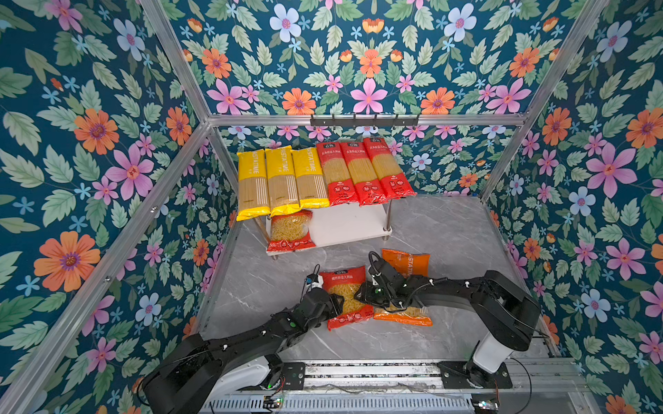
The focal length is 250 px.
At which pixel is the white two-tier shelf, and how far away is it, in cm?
(331, 226), 102.4 cm
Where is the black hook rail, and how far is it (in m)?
(333, 122), 0.936 m
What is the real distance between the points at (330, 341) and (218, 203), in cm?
73.3
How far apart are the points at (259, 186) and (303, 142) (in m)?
0.37
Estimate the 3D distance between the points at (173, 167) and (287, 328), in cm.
59.6
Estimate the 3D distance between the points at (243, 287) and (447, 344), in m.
0.74
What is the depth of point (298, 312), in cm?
67.1
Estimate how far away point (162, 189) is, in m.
0.71
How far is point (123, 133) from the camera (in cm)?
63.2
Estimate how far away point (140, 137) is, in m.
0.69
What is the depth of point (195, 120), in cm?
91.6
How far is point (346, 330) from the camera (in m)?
0.84
